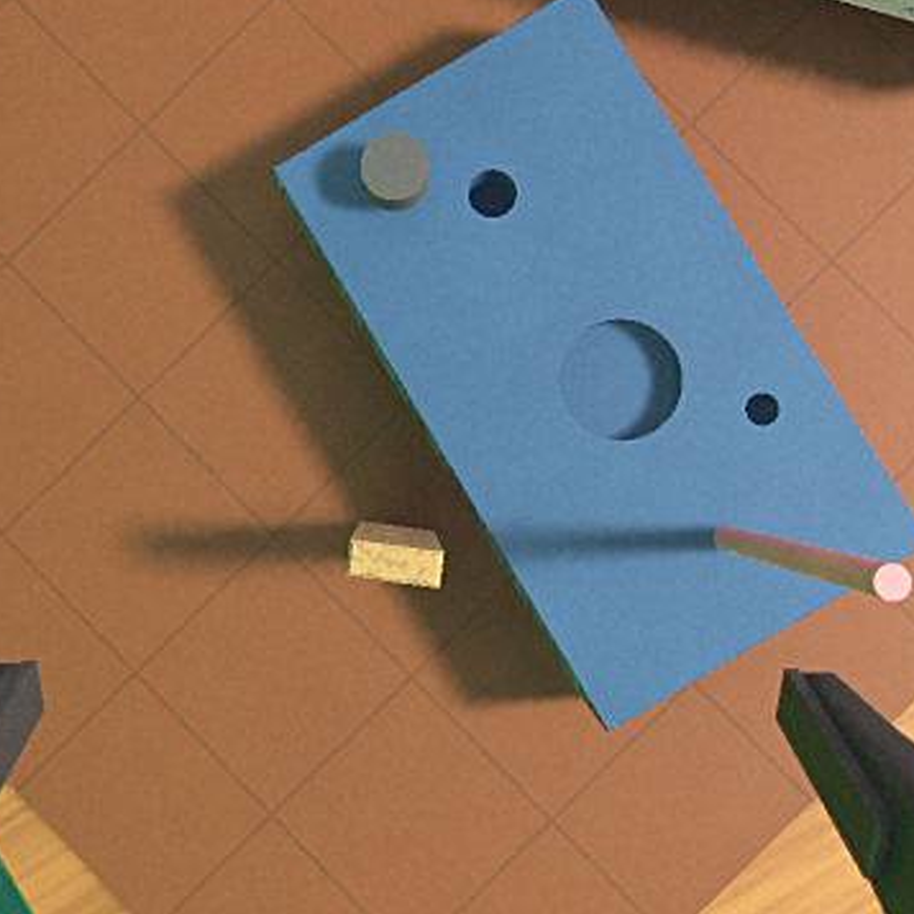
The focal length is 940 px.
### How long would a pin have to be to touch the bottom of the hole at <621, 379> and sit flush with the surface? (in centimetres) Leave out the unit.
0.6

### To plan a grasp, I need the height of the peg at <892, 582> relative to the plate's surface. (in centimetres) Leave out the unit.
6.9

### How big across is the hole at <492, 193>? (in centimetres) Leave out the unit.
1.1

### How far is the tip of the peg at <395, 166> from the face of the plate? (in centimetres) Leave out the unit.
0.9

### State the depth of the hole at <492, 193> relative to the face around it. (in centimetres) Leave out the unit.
1.1

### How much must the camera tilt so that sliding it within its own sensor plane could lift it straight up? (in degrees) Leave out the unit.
86

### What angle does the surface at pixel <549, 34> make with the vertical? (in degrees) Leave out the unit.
90

